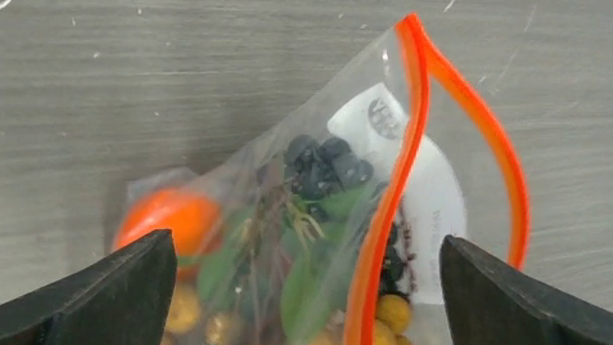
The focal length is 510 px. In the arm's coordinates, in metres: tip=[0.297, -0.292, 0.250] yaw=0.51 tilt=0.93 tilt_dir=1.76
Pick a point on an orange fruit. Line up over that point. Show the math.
Orange fruit: at (192, 215)
Going straight down, the gripper lands at: (201, 210)
Gap right in the picture ≈ -0.005 m
Gap up in the picture ≈ -0.003 m
Picture right, in the arm's axes = (cos(yaw), sin(yaw)) = (cos(0.51), sin(0.51)) = (0.873, 0.488)
Picture up, in the arm's axes = (-sin(yaw), cos(yaw)) = (-0.488, 0.873)
Move = gap right × picture right + gap up × picture up = -0.005 × (0.873, 0.488) + (-0.003) × (-0.488, 0.873) = (-0.003, -0.005) m
New position = tip + move = (0.297, -0.292) + (-0.003, -0.005) = (0.294, -0.297) m
Length of the move = √((-0.003)² + (-0.005)²) = 0.006 m
Lined up already (within 0.02 m)? 0.006 < 0.02, so yes
